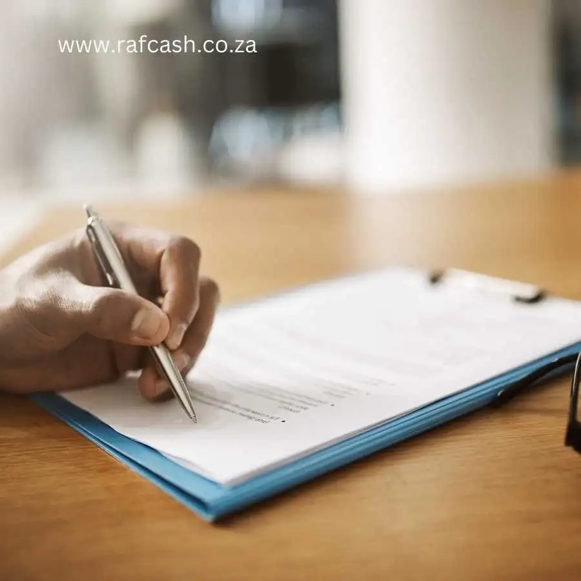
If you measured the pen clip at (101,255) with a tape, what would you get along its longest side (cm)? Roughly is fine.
4
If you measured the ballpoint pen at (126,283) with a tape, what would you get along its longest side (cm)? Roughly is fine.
15
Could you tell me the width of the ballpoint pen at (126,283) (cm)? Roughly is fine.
1
